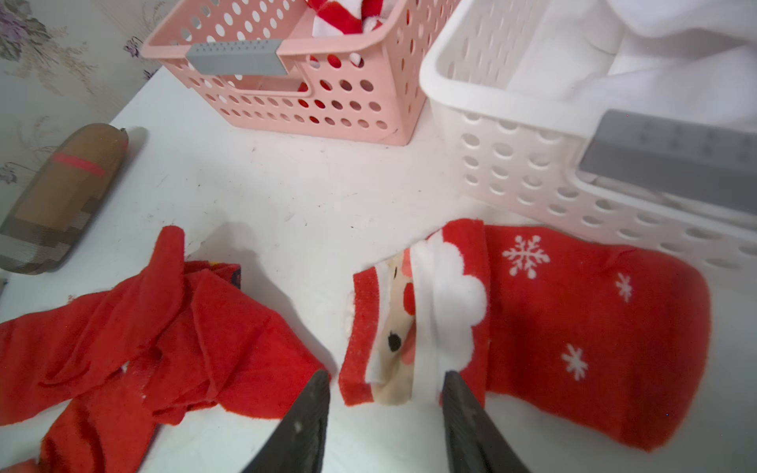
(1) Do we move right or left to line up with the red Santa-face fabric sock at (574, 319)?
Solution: Right
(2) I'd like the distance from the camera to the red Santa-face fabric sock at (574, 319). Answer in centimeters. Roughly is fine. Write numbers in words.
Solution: Twelve centimetres
